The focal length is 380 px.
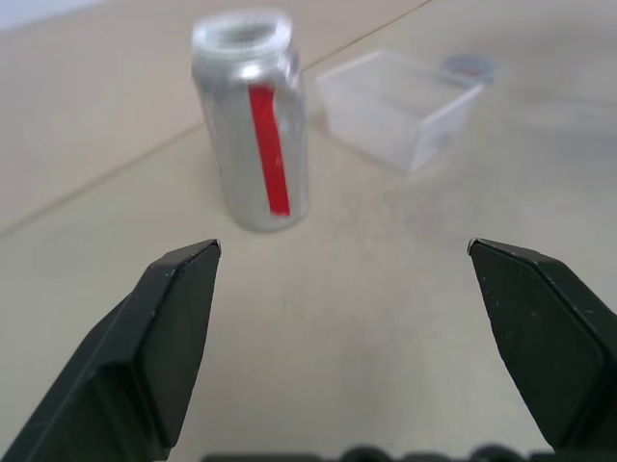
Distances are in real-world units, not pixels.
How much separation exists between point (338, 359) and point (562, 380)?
0.105 metres

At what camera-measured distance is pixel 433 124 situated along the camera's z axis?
0.242m

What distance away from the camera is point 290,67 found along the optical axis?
17.3 centimetres

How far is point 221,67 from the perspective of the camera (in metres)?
0.163

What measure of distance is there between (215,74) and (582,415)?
167mm

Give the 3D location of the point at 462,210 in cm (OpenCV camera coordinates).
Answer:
(9.1, -1.3, 22.3)

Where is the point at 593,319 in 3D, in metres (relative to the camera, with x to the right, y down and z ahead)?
(0.049, 0.015, 0.065)

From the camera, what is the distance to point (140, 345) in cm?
6.0

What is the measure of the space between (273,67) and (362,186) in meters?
0.100

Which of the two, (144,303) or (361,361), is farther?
(361,361)

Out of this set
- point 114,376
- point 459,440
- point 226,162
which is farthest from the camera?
point 226,162

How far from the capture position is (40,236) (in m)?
0.224

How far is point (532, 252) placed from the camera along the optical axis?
0.086 m

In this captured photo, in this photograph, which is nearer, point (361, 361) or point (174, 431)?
point (174, 431)

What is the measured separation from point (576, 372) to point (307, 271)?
0.142 m

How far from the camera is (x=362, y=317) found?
179 millimetres

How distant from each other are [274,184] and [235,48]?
2.71 inches

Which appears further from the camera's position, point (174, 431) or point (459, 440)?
point (459, 440)

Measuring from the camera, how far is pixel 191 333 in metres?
0.075

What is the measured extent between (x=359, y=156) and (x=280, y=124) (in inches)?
3.64

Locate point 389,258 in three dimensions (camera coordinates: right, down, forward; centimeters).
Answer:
(4.3, 1.4, 20.2)

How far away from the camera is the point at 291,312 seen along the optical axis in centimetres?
18.1

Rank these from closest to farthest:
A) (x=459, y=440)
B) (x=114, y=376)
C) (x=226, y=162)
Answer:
(x=114, y=376), (x=459, y=440), (x=226, y=162)
